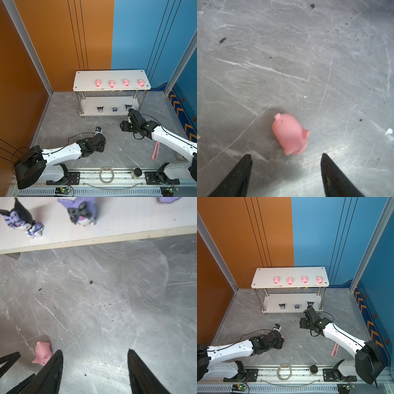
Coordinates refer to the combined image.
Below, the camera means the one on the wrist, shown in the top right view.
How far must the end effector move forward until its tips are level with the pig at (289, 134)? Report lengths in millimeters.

25 millimeters

